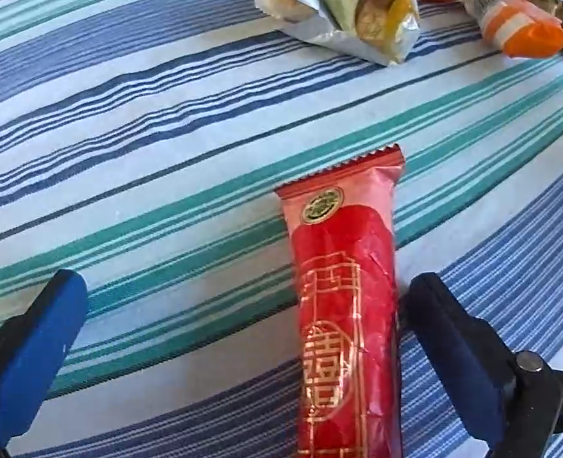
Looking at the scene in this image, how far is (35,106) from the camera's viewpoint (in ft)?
0.48

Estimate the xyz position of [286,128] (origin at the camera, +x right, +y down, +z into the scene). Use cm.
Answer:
(0.2, -3.8, 14.8)

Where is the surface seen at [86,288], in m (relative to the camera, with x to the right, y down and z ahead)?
(-0.057, 0.019, 0.108)

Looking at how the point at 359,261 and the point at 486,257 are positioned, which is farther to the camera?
the point at 486,257

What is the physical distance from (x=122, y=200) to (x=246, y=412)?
80 mm

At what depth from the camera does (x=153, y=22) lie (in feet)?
0.58

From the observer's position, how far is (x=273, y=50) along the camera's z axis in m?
0.17

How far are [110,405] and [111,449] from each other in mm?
13

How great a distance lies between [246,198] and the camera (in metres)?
0.13

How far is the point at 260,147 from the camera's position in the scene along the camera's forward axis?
0.469 feet

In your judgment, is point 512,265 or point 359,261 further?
point 512,265

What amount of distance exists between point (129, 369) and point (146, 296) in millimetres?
23

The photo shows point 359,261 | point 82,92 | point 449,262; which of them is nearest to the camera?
point 359,261

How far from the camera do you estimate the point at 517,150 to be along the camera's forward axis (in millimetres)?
153

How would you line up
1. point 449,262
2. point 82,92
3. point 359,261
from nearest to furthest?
point 359,261
point 449,262
point 82,92

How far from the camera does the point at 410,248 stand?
0.13 metres

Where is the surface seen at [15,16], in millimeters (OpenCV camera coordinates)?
(-167, -129, 181)

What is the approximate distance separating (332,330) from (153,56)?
0.481 ft

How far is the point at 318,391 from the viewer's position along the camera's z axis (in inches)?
3.14

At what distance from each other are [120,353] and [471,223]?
12.4 centimetres

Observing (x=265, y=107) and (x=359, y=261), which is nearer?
(x=359, y=261)

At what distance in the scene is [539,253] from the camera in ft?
0.43

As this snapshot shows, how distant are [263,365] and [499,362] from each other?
6.2cm
